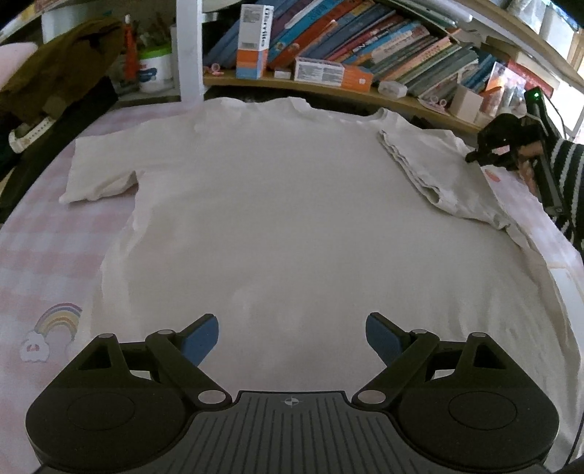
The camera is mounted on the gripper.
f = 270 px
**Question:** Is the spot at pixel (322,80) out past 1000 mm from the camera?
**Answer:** no

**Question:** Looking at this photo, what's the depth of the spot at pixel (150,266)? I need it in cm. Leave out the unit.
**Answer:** 20.1

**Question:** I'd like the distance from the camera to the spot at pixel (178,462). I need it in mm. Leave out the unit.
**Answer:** 37

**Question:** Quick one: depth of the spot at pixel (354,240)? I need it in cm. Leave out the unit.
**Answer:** 24.4

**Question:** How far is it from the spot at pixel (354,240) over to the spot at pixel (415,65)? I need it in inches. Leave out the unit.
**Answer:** 18.6

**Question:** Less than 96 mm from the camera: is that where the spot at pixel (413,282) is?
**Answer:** no

